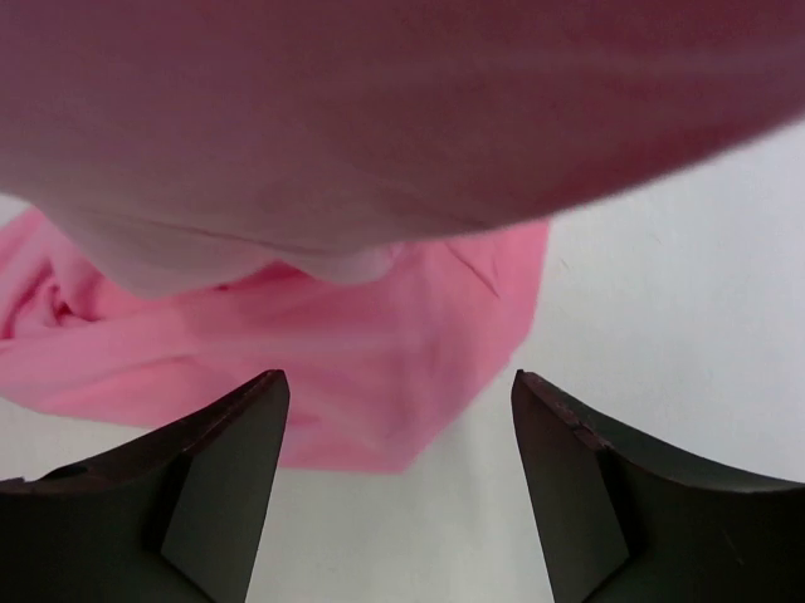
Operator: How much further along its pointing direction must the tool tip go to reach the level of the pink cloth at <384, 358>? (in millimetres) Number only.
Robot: 72
